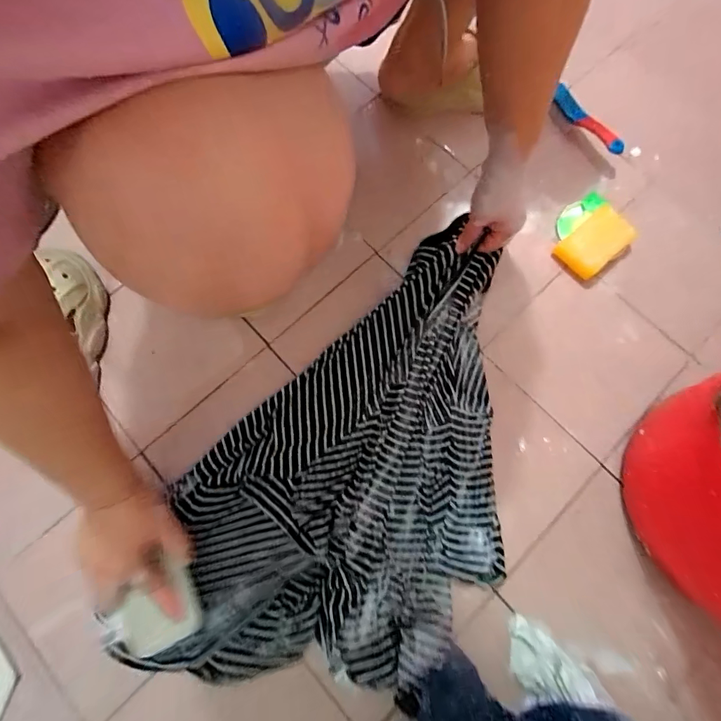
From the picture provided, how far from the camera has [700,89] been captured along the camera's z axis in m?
0.64

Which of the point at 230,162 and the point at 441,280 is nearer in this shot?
the point at 230,162

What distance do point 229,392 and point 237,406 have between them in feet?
0.07

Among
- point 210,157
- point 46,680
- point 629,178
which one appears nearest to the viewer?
point 210,157

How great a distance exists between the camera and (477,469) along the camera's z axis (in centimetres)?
45.8

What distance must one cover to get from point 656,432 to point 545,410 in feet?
0.38

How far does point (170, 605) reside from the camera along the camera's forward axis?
0.39 metres

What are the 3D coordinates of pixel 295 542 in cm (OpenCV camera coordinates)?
(-7.6, 21.2, 43.6)

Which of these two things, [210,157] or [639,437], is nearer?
[210,157]

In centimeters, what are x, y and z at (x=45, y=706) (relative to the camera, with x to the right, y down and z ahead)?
(-32.5, 35.7, 38.7)

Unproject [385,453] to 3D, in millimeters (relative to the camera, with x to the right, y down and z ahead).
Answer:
(30, 112, 452)

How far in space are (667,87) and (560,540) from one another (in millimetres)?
774

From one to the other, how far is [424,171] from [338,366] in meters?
0.33

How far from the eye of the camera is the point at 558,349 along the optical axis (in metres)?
0.51

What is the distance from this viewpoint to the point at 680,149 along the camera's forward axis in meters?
0.60

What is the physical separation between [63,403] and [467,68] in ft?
2.16

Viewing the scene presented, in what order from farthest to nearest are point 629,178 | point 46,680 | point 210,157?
1. point 629,178
2. point 46,680
3. point 210,157

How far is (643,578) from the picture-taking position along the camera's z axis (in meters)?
0.43

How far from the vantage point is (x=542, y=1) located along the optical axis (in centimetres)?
26.4

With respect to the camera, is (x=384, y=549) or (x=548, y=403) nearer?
(x=384, y=549)

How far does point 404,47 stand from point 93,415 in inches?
22.46

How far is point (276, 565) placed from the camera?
42.6cm

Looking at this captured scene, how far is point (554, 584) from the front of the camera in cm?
45.2
